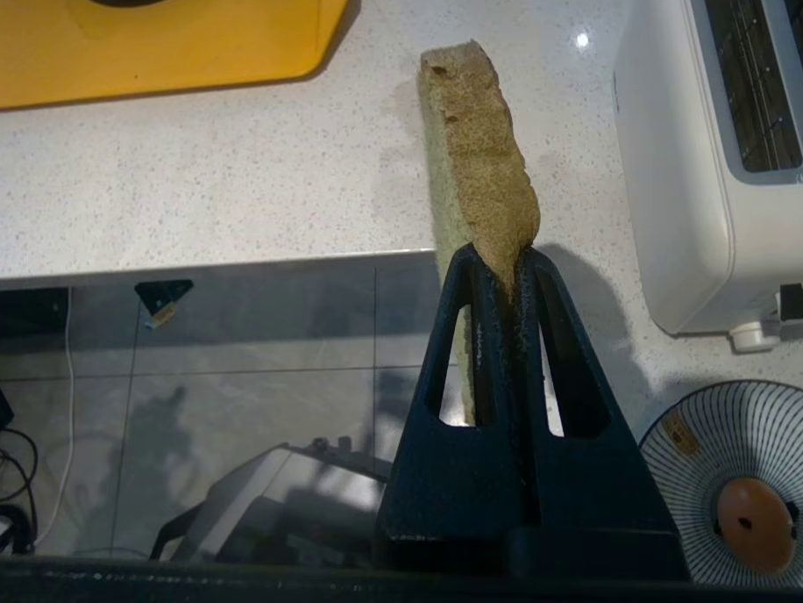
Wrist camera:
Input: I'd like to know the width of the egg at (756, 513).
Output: 4 cm
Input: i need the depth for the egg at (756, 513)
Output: 35 cm
